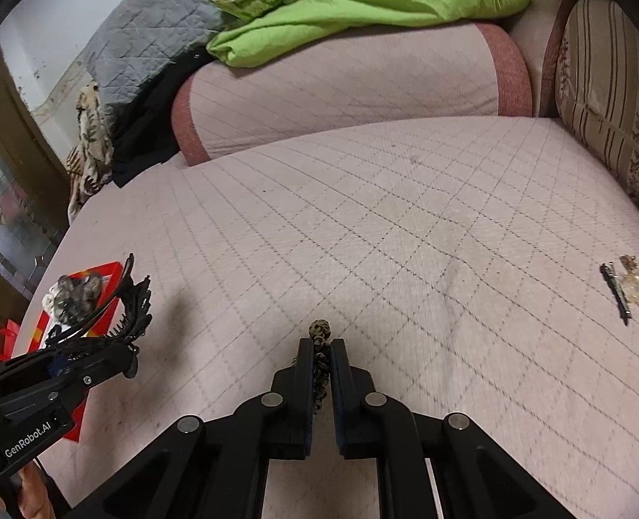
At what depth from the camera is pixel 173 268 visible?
308 mm

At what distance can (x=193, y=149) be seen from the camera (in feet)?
1.762

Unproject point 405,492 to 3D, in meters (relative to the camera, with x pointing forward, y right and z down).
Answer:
(0.040, 0.019, 0.050)

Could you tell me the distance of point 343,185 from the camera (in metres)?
0.319

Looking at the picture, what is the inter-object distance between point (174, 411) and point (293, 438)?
0.190 metres

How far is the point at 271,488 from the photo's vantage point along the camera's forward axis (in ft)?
0.434

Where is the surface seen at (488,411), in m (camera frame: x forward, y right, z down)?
(0.131, 0.113, 0.098)

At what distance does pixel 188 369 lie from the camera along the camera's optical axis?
211 mm

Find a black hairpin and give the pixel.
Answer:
(617, 292)

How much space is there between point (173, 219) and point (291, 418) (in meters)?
0.408

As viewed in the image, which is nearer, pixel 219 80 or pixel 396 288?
pixel 396 288

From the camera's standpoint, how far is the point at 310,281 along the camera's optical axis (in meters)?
0.243

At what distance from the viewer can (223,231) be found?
0.325m

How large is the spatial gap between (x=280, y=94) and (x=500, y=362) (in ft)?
1.721

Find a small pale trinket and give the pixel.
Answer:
[637,283]

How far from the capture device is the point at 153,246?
35.8 cm

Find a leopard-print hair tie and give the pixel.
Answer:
(320, 332)

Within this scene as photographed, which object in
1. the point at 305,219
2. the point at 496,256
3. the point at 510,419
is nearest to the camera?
the point at 510,419

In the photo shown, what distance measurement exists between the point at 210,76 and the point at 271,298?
0.525 metres

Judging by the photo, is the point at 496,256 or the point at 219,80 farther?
the point at 219,80
